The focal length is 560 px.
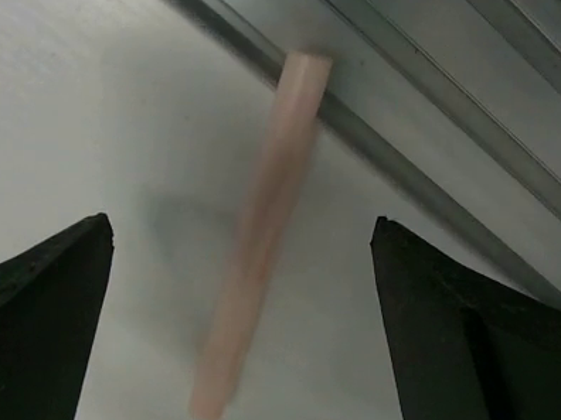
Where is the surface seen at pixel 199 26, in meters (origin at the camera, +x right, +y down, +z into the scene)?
(-0.023, -0.051, 0.151)

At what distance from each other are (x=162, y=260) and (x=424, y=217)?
86 mm

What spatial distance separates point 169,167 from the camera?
0.17m

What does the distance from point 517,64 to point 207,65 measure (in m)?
0.09

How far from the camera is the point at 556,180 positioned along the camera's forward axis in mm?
175

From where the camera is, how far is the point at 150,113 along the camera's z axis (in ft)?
0.53

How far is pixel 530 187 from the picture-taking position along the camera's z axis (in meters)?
0.17

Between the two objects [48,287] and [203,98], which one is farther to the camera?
[203,98]

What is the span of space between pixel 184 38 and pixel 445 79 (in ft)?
0.25

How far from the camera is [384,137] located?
0.17 meters

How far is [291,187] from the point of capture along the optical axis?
17.1cm

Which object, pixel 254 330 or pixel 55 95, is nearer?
pixel 55 95

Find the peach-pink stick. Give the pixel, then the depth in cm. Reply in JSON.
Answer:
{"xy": [259, 296], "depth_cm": 18.9}

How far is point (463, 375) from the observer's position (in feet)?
0.29

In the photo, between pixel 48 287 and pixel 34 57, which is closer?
pixel 48 287

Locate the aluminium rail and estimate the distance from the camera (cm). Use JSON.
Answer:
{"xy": [446, 6], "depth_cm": 15.0}

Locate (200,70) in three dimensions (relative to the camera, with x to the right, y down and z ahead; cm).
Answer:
(-2.3, -4.0, 15.6)

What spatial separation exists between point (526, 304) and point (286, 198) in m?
0.09

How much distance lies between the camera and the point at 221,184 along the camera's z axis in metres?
0.17
